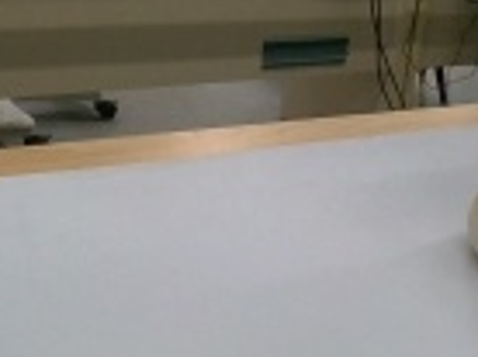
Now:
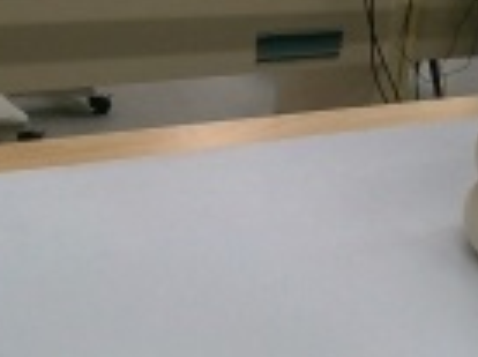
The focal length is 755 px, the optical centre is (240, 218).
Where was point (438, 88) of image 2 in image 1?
[443, 95]
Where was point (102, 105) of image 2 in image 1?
[108, 110]
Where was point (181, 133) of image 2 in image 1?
[188, 138]
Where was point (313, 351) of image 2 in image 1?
[318, 356]
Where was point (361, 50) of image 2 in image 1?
[367, 57]
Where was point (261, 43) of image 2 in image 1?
[267, 49]
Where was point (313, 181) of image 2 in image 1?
[319, 188]
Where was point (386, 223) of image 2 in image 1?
[391, 230]
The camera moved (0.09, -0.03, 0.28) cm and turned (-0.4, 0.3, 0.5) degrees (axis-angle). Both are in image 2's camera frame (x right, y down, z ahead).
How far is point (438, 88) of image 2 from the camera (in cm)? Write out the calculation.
Match in image 1: (443, 95)
Lens distortion: small
With the camera's turn undone = (443, 95) rotated by (0.4, -0.3, -0.5) degrees = (438, 88)
Shift in x = 438 − 438 = 0 px, too small to triangulate
Depth ≈ 184.4 cm
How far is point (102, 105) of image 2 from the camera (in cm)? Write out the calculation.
Match in image 1: (108, 110)
Lens distortion: small
With the camera's turn undone = (108, 110) rotated by (0.4, -0.3, -0.5) degrees = (103, 106)
Shift in x = 103 − 102 = 1 px, too small to triangulate
Depth ≈ 223.1 cm
